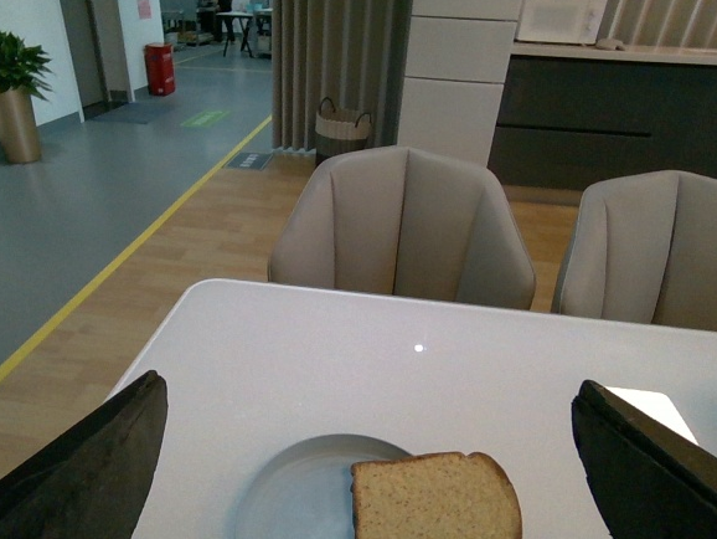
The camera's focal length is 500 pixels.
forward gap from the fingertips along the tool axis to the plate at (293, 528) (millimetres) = 196
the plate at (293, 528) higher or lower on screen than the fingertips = lower
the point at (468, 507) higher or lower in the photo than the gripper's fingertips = lower
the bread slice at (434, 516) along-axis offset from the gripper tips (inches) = 7
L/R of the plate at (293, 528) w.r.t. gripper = left
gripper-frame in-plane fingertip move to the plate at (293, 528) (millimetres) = left by 33 and down by 339
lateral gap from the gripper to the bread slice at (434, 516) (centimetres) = right by 9
